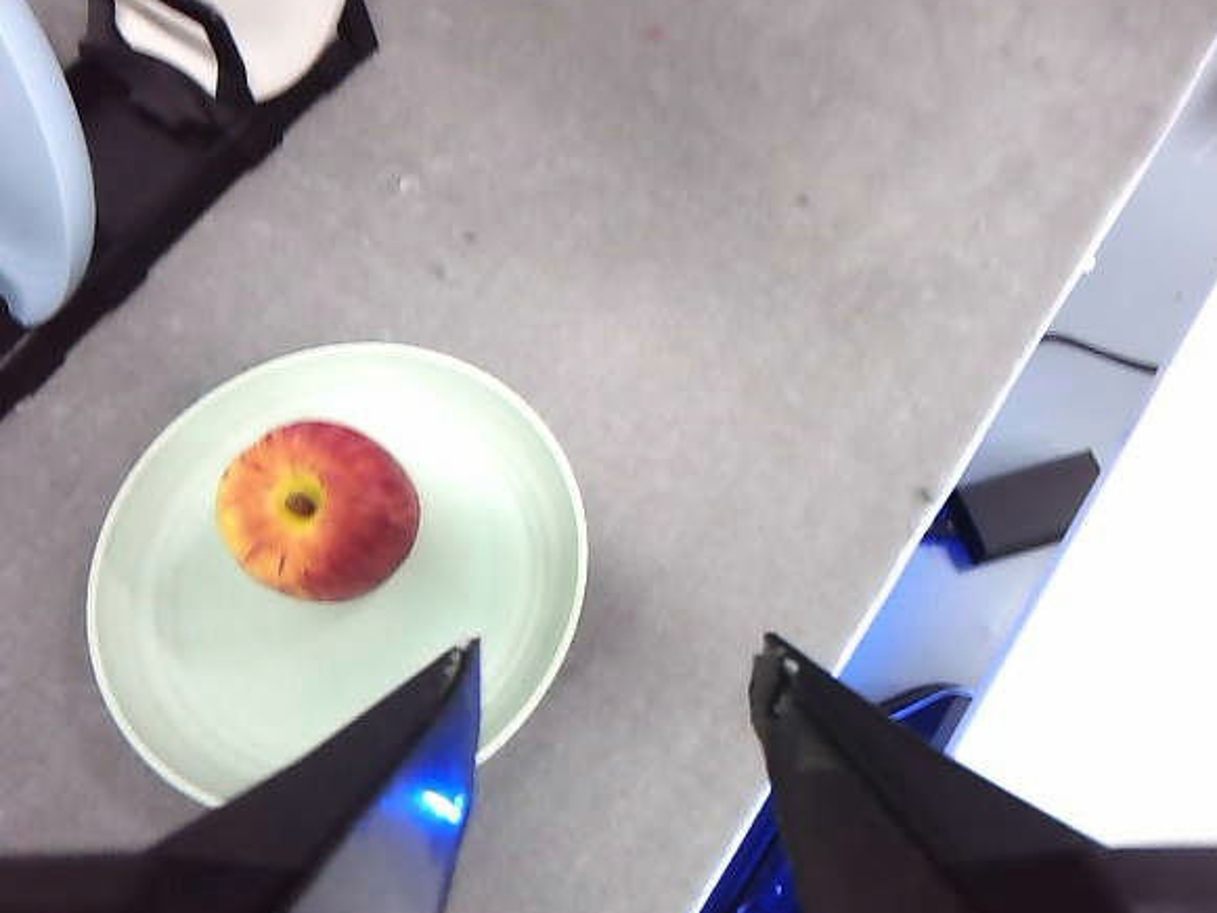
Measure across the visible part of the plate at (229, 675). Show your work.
True size ≈ 19.9 cm
Edges: (89, 604), (583, 525)
Size in pixels = √((583 − 89)² + (604 − 525)²) = 500 px
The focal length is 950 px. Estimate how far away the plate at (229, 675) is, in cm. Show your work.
Depth = focal length × true size ÷ size in pixels = 950 × 19.9 ÷ 500 = 37.8 cm
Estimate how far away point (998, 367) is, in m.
0.437
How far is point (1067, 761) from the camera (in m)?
0.357
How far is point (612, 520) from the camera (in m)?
0.417
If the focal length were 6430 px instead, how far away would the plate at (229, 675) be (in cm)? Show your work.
Depth = focal length × true size ÷ size in pixels = 6430 × 19.9 ÷ 500 = 255.9 cm
